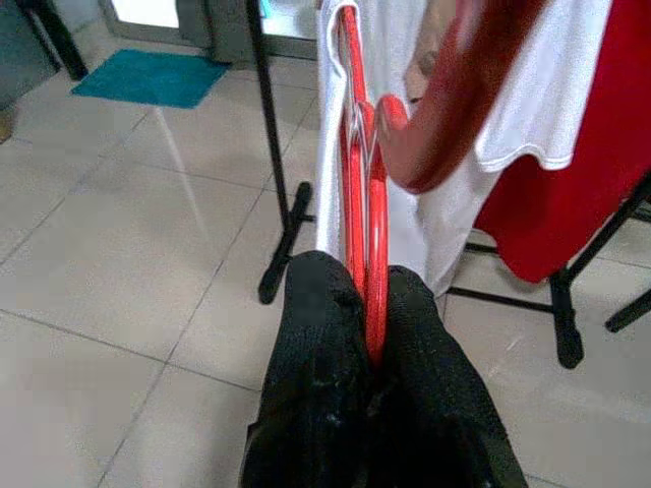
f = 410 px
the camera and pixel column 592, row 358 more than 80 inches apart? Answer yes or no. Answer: no
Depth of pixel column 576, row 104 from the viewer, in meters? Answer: 0.422 meters
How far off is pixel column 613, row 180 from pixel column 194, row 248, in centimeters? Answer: 86.9 centimeters
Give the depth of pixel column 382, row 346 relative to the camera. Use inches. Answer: 2.8 inches
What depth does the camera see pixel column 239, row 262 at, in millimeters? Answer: 994 millimeters
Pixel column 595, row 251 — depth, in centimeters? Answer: 81.1 centimeters
